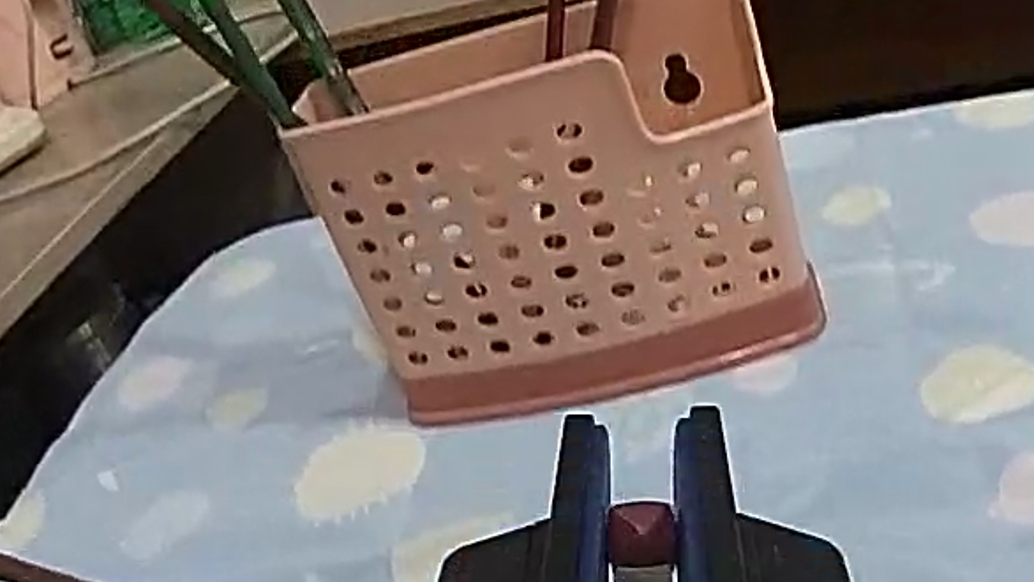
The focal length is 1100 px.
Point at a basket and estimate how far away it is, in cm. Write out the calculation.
Pixel: (584, 226)
Opposite edges: (348, 271), (781, 148)
Size in pixels = sqrt((781 - 348)^2 + (271 - 148)^2) = 450 px
True size: about 18.0 cm
Distance = focal length * true size / size in pixels = 1100 * 18.0 / 450 = 44.0 cm
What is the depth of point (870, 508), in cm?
35.3
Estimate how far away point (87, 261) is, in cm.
81.2
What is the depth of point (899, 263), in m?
0.476
